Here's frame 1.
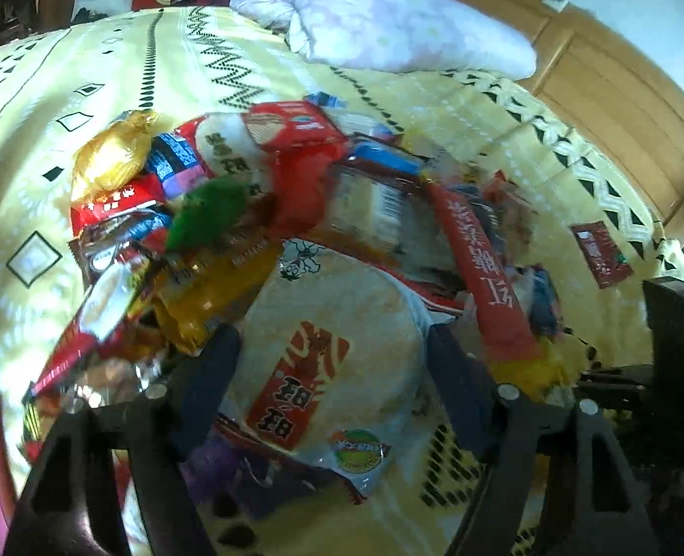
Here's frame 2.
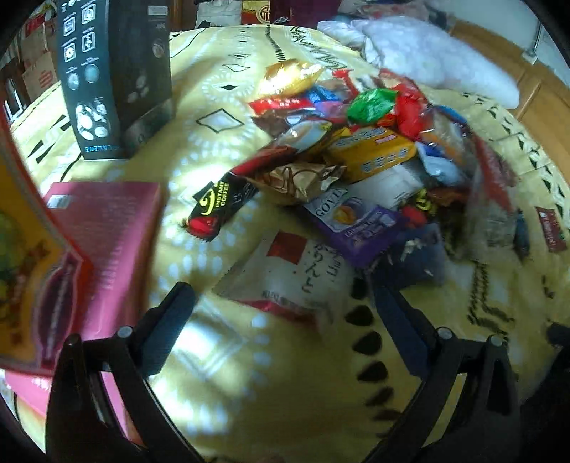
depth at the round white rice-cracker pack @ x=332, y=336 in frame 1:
11 cm
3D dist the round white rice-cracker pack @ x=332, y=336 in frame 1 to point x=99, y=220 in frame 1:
18 cm
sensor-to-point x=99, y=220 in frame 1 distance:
16 cm
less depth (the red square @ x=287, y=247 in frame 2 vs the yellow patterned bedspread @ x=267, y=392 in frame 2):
the yellow patterned bedspread
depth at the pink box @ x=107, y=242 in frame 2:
10 cm
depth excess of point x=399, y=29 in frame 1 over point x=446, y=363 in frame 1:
42 cm
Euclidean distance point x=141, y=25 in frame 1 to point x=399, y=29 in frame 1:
65 cm
